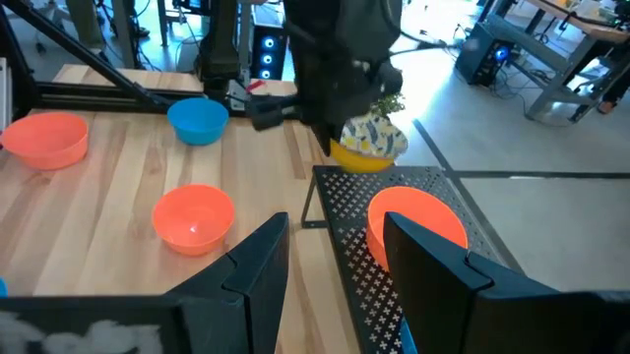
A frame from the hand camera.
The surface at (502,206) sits 7.0ft from the camera.
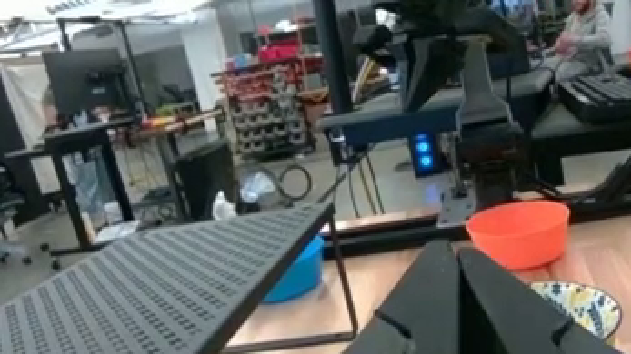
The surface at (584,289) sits 1.3ft from the camera.
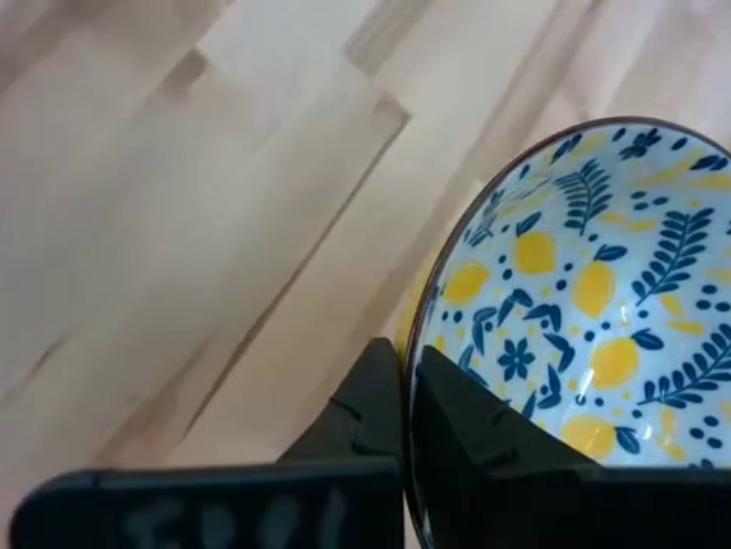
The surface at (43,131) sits 0.6ft from the camera.
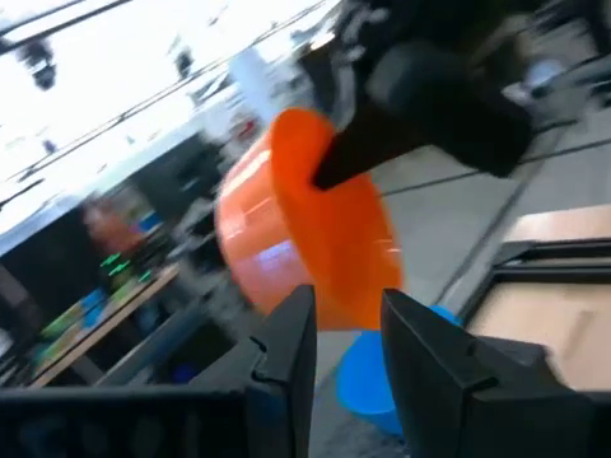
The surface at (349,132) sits 0.7ft from the camera.
